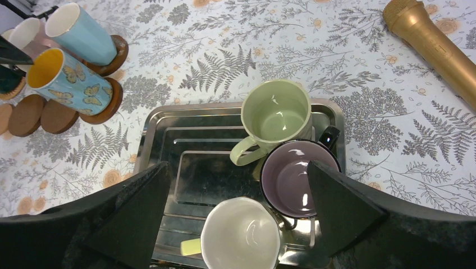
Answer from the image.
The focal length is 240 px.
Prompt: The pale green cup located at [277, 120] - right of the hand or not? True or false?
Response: true

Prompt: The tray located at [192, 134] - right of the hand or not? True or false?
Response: false

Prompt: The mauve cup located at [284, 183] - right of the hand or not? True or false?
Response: true

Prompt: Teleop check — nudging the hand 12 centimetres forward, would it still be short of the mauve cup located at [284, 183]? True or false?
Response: false

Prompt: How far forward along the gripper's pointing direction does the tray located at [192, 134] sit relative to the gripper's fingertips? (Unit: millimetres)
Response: Roughly 199 millimetres ahead of the tips.

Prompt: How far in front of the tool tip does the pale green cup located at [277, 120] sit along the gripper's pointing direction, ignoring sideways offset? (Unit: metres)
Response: 0.184 metres from the fingertips.

